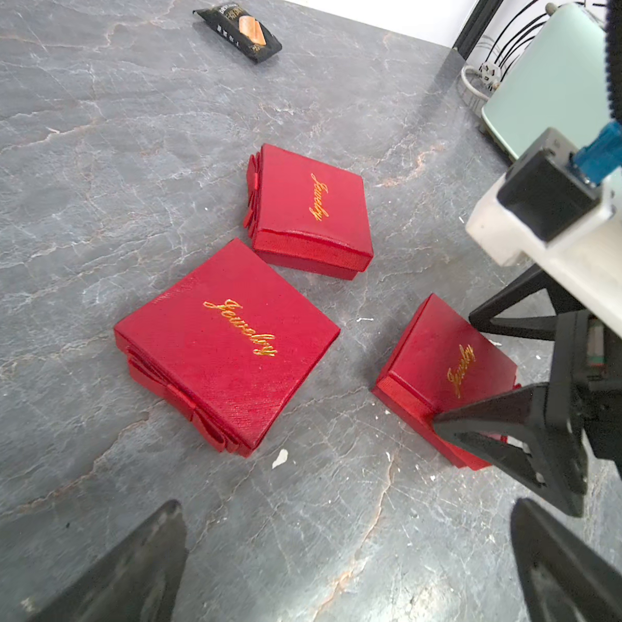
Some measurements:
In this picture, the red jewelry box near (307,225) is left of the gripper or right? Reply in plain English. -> I'd say left.
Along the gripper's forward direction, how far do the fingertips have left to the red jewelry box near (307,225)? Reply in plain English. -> I'd say 7.1 in.
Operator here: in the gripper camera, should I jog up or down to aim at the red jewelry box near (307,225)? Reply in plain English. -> Nudge it up.
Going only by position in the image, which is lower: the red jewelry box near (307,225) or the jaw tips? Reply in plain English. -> In the image, the jaw tips appear lower than the red jewelry box near (307,225).
